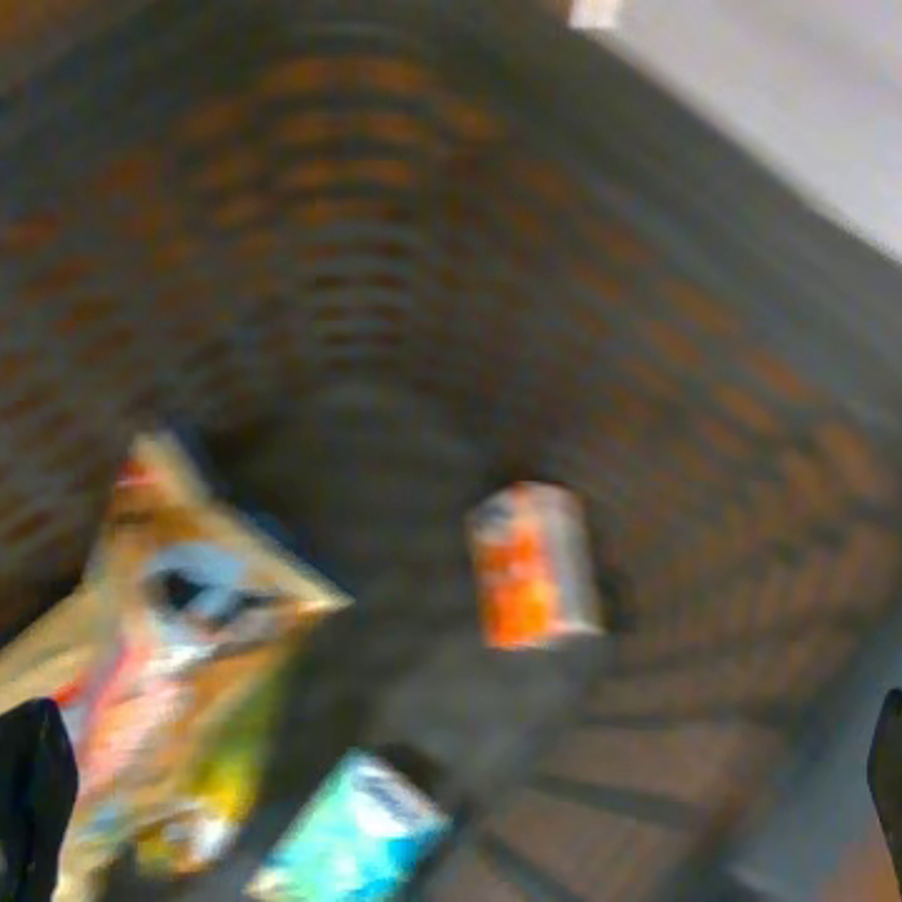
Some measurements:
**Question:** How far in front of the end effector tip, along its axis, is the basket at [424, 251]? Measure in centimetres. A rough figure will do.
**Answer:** 32 centimetres.

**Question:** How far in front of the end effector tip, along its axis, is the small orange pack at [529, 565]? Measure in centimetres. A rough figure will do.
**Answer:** 28 centimetres.

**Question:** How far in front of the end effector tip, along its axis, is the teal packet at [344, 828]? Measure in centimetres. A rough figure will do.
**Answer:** 19 centimetres.

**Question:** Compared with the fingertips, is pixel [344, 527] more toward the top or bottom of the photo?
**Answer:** Pixel [344, 527] is closer to the top edge than the fingertips.

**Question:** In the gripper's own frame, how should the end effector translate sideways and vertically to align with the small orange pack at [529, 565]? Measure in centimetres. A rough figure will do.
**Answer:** Move 3 centimetres right and 17 centimetres down.

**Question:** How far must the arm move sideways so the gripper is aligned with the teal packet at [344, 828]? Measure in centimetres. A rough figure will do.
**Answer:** Left: 6 centimetres.

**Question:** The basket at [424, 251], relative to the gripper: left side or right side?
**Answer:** Left.

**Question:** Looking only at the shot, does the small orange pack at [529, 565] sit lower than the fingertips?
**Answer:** No.

